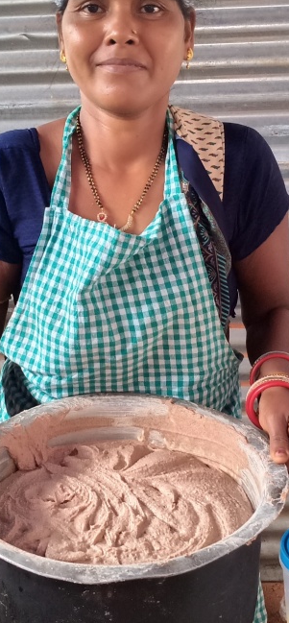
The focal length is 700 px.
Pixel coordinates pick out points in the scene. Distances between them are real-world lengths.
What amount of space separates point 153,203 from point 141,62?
331 mm

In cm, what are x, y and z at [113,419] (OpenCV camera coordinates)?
(-7, 24, 160)

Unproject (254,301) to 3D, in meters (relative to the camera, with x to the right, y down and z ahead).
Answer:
(0.29, -0.02, 1.82)

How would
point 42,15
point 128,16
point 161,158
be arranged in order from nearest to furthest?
point 128,16
point 161,158
point 42,15

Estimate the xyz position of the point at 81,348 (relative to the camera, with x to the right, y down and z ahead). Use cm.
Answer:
(-14, 8, 155)

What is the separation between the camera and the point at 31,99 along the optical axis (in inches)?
123

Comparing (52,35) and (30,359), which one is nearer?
(30,359)

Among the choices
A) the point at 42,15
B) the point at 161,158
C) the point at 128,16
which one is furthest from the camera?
the point at 42,15

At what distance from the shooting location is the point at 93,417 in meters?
1.59

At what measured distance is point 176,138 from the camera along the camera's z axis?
168 centimetres

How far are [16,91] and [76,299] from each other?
1907 mm

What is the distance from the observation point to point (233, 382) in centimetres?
180

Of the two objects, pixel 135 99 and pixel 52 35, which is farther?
pixel 52 35

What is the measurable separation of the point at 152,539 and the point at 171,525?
6 centimetres

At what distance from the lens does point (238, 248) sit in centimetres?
174

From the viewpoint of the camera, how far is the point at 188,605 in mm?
1075

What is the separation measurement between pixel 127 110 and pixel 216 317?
0.49 metres

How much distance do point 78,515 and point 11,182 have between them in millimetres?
765

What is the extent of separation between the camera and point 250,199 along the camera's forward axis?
1.69 meters

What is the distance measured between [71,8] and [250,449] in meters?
1.00

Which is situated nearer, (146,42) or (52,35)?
(146,42)

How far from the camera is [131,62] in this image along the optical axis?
4.69 feet

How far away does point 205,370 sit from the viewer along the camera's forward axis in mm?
1626
